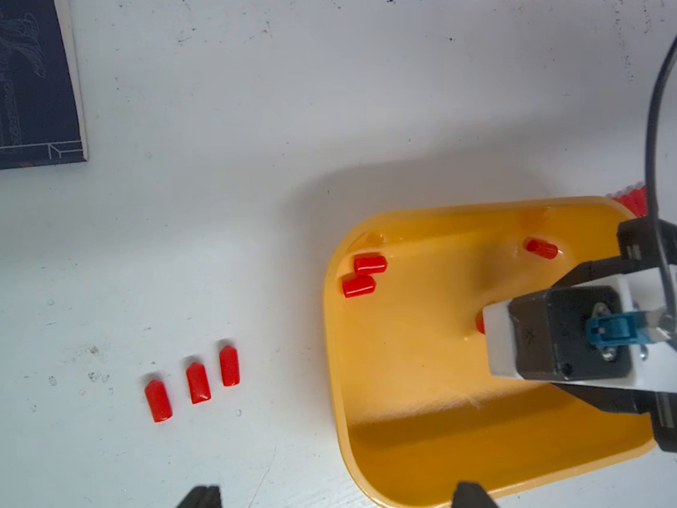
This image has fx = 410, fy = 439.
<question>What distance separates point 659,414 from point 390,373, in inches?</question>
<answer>6.1 in</answer>
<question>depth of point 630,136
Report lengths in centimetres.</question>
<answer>38.6 cm</answer>
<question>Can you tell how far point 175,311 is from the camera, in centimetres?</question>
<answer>26.8 cm</answer>
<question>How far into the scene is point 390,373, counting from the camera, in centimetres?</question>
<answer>29.3 cm</answer>
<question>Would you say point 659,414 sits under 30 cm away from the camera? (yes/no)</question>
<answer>yes</answer>
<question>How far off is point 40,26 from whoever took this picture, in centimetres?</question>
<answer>25.7 cm</answer>
